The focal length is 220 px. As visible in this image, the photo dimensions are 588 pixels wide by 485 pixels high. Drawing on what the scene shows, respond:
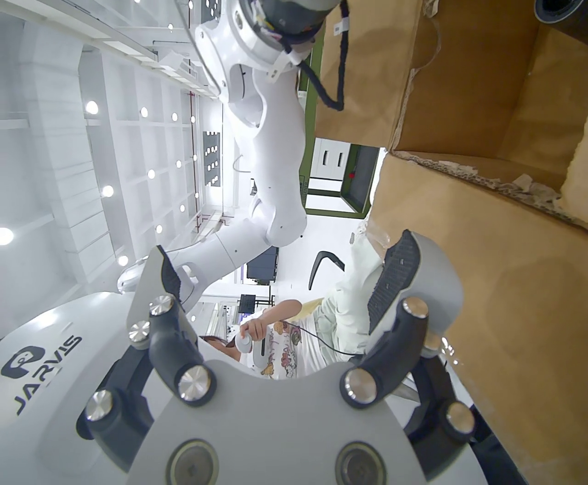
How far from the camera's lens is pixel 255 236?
0.437 metres

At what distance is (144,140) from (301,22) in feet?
20.414

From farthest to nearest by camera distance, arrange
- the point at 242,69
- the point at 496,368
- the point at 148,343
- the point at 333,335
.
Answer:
the point at 333,335, the point at 242,69, the point at 496,368, the point at 148,343

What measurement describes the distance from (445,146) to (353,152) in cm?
94.1

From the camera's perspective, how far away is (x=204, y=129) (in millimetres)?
6380

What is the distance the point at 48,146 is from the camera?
3397mm

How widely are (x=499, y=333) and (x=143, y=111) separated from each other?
6.487 metres

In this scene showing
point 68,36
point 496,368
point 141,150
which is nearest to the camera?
point 496,368

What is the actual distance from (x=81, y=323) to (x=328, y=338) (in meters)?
0.729

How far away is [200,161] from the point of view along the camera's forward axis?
657.2cm

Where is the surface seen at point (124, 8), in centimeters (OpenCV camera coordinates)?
(-304.9, -425.5, 362.1)

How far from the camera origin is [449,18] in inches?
8.17

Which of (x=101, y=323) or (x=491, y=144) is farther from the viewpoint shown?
(x=491, y=144)

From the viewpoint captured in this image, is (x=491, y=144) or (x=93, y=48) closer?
(x=491, y=144)

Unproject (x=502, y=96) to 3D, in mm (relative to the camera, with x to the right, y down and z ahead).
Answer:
(275, -176, 248)

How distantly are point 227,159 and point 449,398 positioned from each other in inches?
272.41

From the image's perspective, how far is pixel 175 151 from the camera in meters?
5.980

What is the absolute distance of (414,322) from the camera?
0.068m

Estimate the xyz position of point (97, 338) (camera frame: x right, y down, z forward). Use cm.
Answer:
(-18.2, 10.0, 19.9)

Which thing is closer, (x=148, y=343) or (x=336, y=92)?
(x=148, y=343)

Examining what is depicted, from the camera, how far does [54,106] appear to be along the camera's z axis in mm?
3349

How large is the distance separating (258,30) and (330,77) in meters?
0.174

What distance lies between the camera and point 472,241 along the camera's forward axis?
0.146 meters
